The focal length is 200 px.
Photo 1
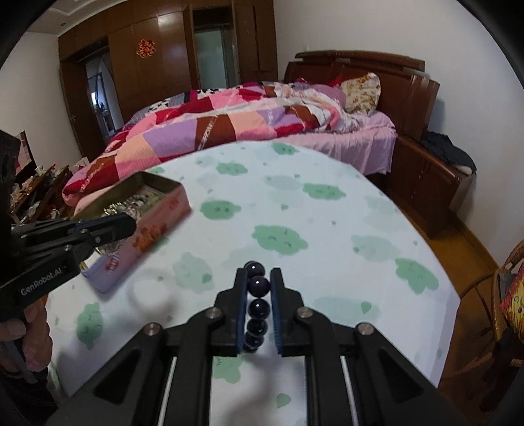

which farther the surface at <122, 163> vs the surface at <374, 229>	The surface at <122, 163>.
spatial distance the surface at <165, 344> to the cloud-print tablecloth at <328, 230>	9.1 inches.
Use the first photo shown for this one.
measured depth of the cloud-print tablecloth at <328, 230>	9.9 inches.
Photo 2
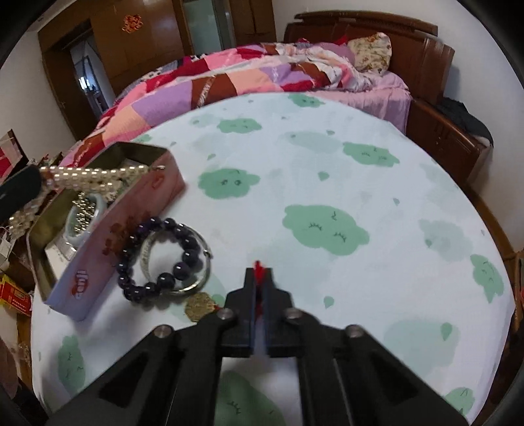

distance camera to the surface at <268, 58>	31.4 inches.
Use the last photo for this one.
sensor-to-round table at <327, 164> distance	7.7 inches.
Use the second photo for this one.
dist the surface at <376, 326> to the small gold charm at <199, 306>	4.8 inches.
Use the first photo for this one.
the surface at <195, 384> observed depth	1.7 inches.
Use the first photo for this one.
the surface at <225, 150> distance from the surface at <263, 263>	12.7 inches.
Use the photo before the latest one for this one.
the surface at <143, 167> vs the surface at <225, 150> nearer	The surface at <225, 150>.
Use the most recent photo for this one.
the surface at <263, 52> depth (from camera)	34.7 inches.
